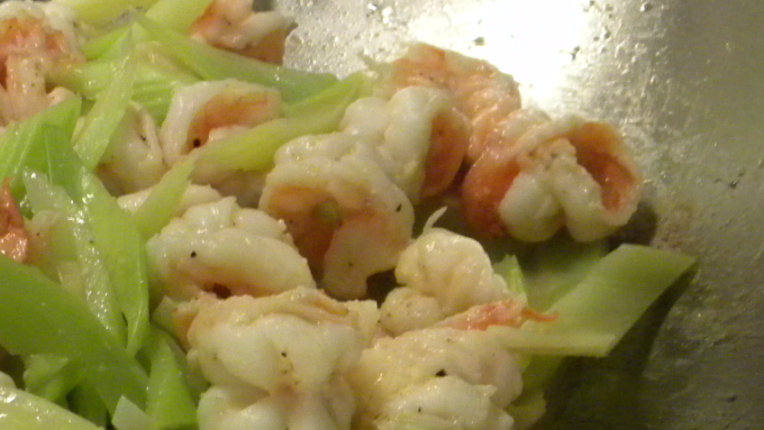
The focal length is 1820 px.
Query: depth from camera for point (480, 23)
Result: Somewhere near 41.8 cm.
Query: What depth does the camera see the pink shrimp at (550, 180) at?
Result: Approximately 35.9 cm.
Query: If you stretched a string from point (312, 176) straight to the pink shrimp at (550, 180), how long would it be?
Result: I get 5.0 cm.
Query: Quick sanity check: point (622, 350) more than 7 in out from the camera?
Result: yes
